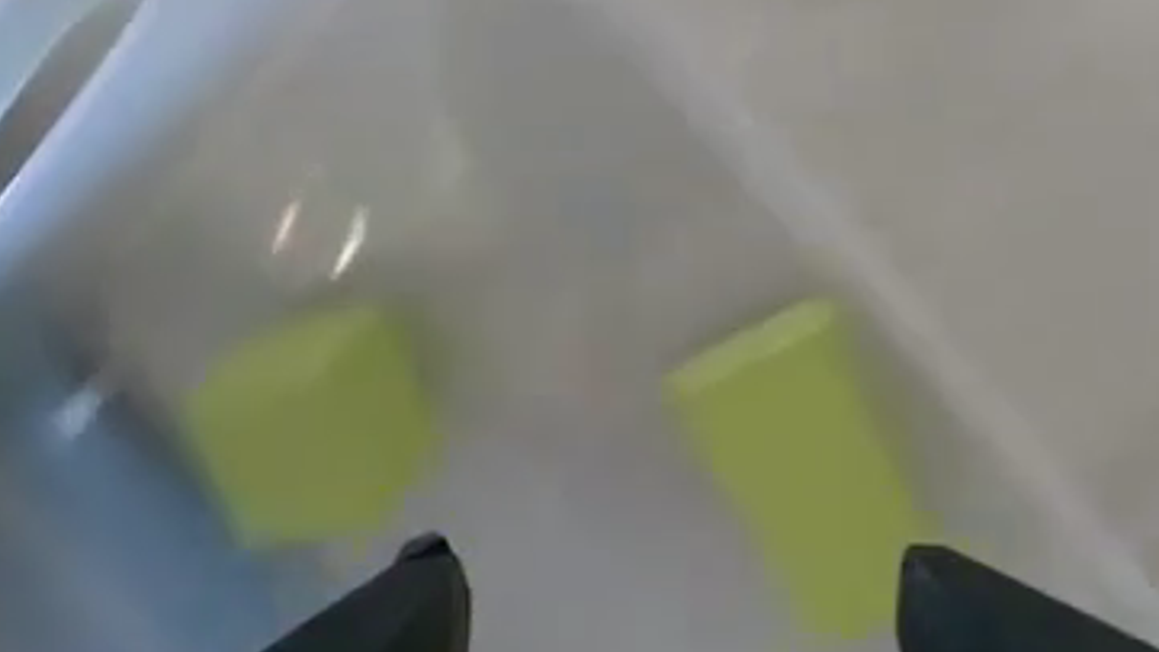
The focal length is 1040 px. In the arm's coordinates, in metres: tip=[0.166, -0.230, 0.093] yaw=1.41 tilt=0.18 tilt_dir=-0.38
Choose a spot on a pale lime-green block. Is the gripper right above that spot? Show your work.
Pale lime-green block: at (309, 425)
Spot straight below the gripper: (669, 228)
Gap right in the image ≈ -0.070 m
Gap up in the image ≈ -0.035 m
Image right, in the arm's axes = (cos(yaw), sin(yaw)) = (cos(1.41), sin(1.41)) = (0.160, 0.987)
Image up, in the arm's axes = (-sin(yaw), cos(yaw)) = (-0.987, 0.160)
Move = gap right × image right + gap up × image up = -0.070 × (0.160, 0.987) + (-0.035) × (-0.987, 0.160) = (0.023, -0.075) m
New position = tip + move = (0.166, -0.230) + (0.023, -0.075) = (0.189, -0.305) m
Distance to move = √(0.023² + (-0.075)²) = 0.078 m
Lined up (within 0.02 m)? 0.078 ≥ 0.02, so no
